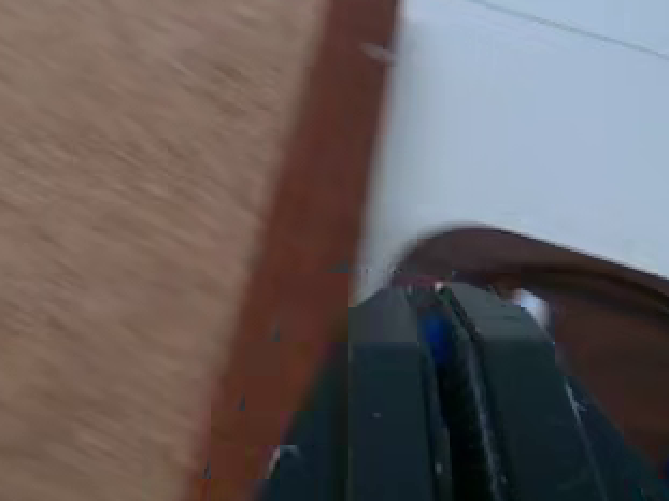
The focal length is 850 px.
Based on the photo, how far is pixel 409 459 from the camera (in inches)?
2.52

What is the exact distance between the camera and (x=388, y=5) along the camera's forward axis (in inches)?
8.31

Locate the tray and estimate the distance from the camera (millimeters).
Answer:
[624, 302], 166 millimeters

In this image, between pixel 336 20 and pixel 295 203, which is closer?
pixel 295 203

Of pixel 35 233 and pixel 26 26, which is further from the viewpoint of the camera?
pixel 26 26

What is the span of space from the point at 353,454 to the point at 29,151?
0.11m

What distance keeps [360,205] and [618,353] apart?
0.06 meters

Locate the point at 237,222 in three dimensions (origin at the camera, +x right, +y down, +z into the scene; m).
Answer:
(-0.017, -0.005, 0.150)

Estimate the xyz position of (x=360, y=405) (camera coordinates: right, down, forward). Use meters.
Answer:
(0.002, 0.013, 0.069)

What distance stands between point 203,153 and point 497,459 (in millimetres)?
107

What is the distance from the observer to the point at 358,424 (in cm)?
6.7

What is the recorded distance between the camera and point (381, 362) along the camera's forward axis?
0.247 ft

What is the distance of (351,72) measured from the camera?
0.19m

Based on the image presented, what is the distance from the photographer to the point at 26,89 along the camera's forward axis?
0.523 feet

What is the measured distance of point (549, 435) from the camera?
0.216 ft

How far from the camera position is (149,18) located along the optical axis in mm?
185

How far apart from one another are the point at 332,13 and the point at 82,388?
11.9 centimetres

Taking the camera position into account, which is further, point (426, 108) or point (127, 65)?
point (426, 108)
